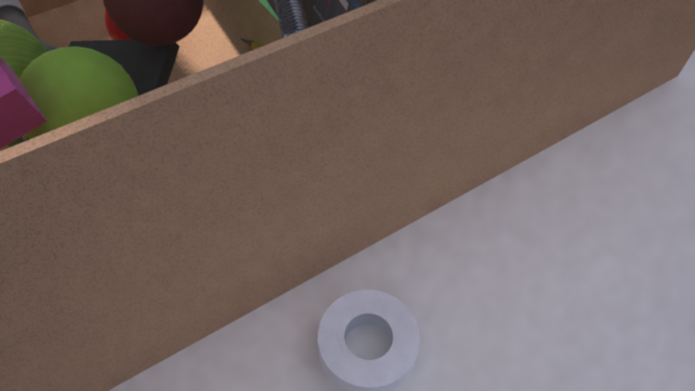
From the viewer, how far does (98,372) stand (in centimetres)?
36.5

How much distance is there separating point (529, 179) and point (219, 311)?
267mm

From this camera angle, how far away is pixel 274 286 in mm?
413

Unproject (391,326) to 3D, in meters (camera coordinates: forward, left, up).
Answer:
(0.396, -0.029, -0.087)

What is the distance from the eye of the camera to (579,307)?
0.43 meters

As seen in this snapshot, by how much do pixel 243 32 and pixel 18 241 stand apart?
380 mm

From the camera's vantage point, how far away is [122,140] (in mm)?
241

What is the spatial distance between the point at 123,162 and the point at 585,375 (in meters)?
0.32

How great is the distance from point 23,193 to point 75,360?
146 millimetres

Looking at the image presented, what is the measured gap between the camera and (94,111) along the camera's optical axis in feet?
1.06

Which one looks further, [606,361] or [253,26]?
[253,26]

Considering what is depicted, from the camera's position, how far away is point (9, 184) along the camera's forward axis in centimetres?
22.7

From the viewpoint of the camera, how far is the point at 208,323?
15.69 inches

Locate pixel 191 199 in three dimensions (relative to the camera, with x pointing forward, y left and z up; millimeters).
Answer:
(294, 76, -2)

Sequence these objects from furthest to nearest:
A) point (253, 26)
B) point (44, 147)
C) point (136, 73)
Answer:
point (253, 26) → point (136, 73) → point (44, 147)

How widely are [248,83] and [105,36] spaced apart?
38.8 centimetres

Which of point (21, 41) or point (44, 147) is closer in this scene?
point (44, 147)

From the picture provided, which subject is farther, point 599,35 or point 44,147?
point 599,35

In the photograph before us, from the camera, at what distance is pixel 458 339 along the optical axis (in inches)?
16.20

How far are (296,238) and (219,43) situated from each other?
0.28 m

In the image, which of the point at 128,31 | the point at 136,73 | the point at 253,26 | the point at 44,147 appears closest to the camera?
the point at 44,147

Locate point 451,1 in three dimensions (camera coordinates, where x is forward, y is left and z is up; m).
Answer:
(0.294, -0.051, 0.095)

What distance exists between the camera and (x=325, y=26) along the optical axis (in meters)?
0.26
